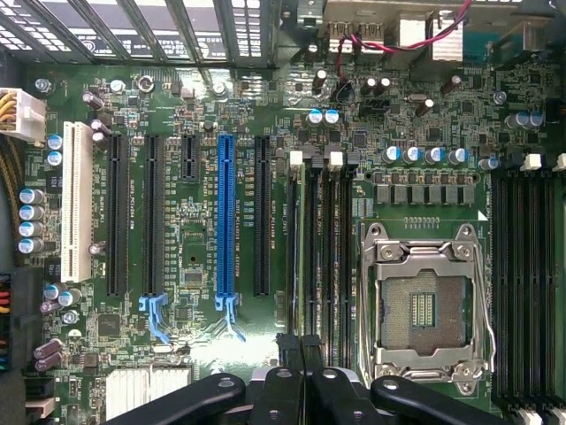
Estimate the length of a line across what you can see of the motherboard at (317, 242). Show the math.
Physical size ≈ 31.5 cm
Edges: (19, 245), (560, 240)
Size in the image = √((560 - 19)² + (245 - 240)²) = 541 px
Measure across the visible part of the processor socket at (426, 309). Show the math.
Physical size ≈ 8.3 cm
Edges: (425, 381), (428, 240)
Size in the image = √((428 - 425)² + (381 - 240)²) = 141 px
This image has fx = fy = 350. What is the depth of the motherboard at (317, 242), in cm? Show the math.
Depth = focal length · physical size / size in the image = 350 · 31.5 / 541 = 20.4 cm
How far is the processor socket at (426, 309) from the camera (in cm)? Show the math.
Depth = focal length · physical size / size in the image = 350 · 8.3 / 141 = 20.6 cm
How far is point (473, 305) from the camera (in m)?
0.207
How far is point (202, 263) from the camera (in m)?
0.202
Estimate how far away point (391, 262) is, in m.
0.203
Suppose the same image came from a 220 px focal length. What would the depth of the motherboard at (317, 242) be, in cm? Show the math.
Depth = focal length · physical size / size in the image = 220 · 31.5 / 541 = 12.8 cm
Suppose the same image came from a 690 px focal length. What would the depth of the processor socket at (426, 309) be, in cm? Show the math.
Depth = focal length · physical size / size in the image = 690 · 8.3 / 141 = 40.6 cm
